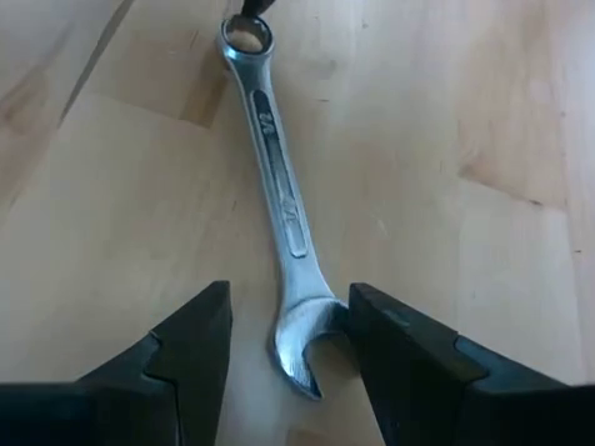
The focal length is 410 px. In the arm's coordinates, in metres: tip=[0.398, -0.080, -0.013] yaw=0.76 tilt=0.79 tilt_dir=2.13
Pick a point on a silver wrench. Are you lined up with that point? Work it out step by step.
Silver wrench: at (280, 188)
Going straight down, the gripper lands at: (290, 299)
Error right in the picture ≈ -0.006 m
Error up in the picture ≈ 0.025 m
Picture right, in the arm's axes = (cos(yaw), sin(yaw)) = (cos(0.76), sin(0.76)) = (0.725, 0.689)
Picture up, in the arm's axes = (-sin(yaw), cos(yaw)) = (-0.689, 0.725)
Move = error right * picture right + error up * picture up = -0.006 * (0.725, 0.689) + 0.025 * (-0.689, 0.725) = (-0.022, 0.014) m
New position = tip + move = (0.398, -0.080) + (-0.022, 0.014) = (0.376, -0.066) m
Length of the move = sqrt((-0.022)^2 + 0.014^2) = 0.026 m
Lined up (within 0.02 m)? 0.026 >= 0.02, so no
